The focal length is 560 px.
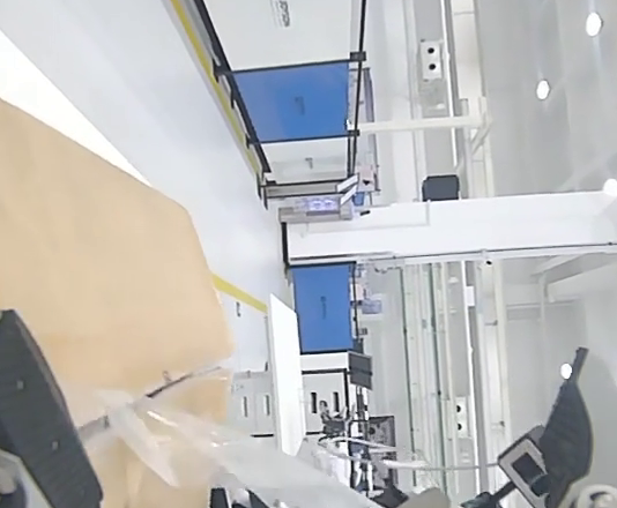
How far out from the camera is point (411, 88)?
6906mm

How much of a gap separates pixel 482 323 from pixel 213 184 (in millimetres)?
4309

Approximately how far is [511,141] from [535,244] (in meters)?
1.425

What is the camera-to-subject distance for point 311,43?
4082 mm

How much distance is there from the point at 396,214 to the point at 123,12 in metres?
4.588

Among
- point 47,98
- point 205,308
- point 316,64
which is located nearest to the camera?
point 205,308

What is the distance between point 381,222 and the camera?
672.7cm

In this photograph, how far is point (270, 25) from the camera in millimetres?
3886

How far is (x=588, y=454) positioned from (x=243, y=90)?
4.831 meters

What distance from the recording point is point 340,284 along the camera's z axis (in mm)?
6924

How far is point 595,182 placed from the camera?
6.602 meters

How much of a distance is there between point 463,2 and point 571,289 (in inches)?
148.06

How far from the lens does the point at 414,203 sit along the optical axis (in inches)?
263.00

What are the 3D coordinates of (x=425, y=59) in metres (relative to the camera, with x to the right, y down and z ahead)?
(1.407, -2.324, 6.965)

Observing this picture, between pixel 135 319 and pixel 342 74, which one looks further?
pixel 342 74

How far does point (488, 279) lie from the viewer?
7124 mm

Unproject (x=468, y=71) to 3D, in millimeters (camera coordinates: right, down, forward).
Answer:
(1979, -2253, 7158)

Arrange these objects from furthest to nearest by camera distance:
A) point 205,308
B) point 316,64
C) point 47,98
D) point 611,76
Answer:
point 611,76 → point 316,64 → point 47,98 → point 205,308

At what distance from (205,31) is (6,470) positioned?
4.290m

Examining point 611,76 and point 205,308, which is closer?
point 205,308

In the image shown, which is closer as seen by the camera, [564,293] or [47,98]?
[47,98]

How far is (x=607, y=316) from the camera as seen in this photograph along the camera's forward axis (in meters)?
6.503

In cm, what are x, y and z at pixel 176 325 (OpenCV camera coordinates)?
(-7.8, 4.2, 32.3)
